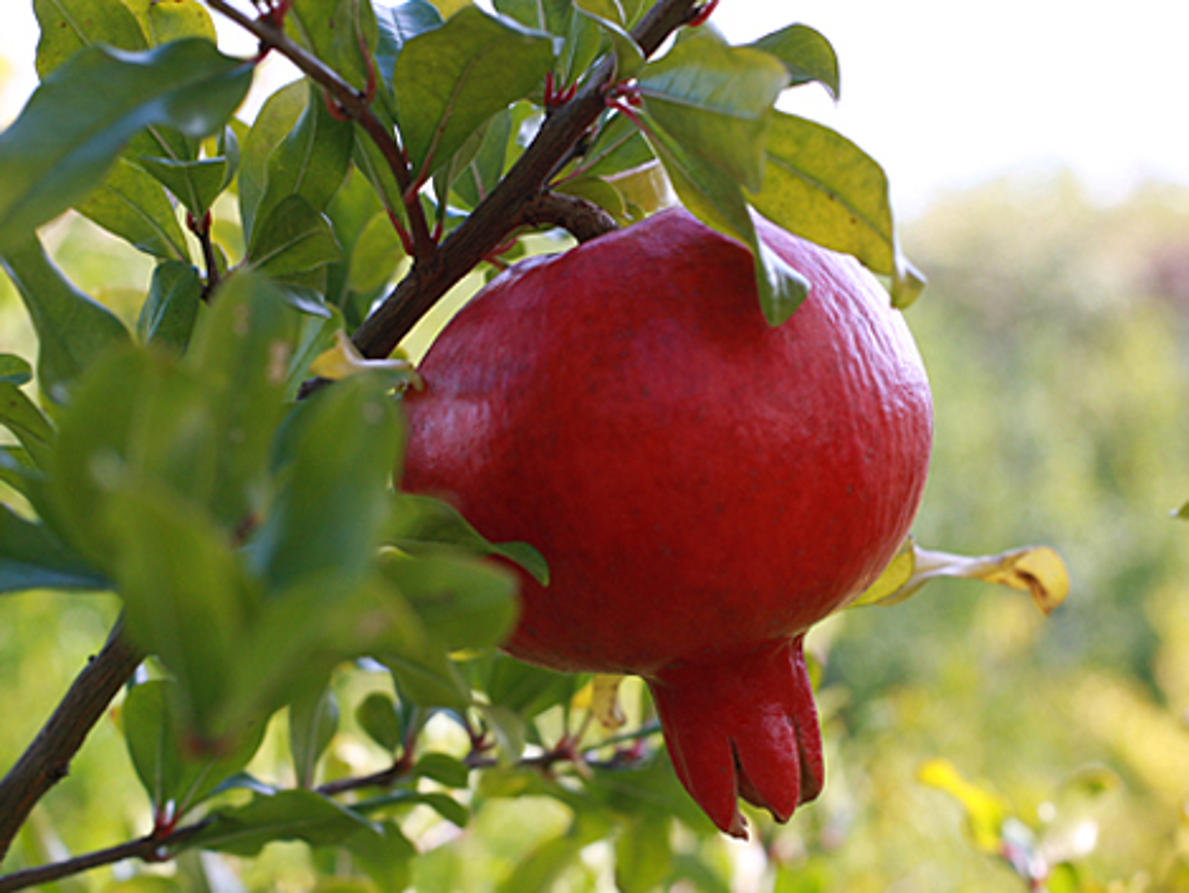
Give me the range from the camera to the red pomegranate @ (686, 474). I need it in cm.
~26.7 cm.
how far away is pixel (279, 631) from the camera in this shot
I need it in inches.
~7.4 in.
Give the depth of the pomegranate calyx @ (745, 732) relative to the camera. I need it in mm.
~303 mm.
